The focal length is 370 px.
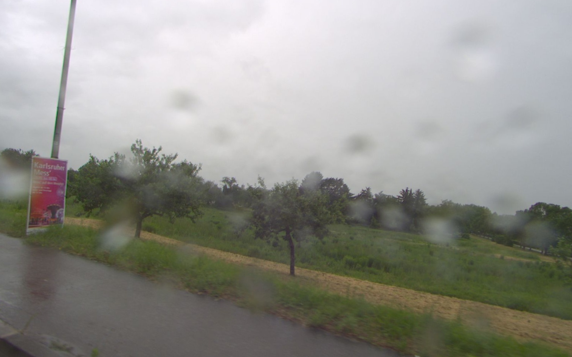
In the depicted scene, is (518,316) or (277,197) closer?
(277,197)

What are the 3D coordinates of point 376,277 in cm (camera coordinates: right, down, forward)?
(688, 731, 2827)

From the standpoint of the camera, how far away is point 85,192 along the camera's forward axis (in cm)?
2107

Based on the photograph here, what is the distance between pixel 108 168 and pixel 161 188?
12.1 ft

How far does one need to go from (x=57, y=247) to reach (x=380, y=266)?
29455mm

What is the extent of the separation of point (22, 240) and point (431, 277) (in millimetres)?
28300

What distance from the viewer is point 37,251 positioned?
646 cm

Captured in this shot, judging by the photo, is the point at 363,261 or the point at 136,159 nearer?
the point at 136,159

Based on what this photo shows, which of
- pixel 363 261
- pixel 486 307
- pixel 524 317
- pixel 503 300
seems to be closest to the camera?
pixel 524 317

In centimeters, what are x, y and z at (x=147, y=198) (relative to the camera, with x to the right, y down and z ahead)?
(-872, 122, 2312)

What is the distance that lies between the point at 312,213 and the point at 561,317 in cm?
1664

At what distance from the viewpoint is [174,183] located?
22.9 m

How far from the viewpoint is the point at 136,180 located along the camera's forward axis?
21.7m

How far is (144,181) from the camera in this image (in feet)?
72.5

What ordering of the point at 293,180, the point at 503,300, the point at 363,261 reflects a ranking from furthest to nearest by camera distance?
the point at 363,261
the point at 503,300
the point at 293,180

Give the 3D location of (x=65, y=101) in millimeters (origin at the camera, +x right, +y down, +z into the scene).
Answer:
(-4776, -1603, 8052)

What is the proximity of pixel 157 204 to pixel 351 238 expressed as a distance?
51709 millimetres

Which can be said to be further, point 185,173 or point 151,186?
point 185,173

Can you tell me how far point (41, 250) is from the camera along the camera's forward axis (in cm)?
654

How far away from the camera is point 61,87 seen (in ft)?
25.8

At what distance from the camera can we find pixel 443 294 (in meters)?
25.2

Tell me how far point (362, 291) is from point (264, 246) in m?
18.1

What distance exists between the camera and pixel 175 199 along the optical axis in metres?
22.4
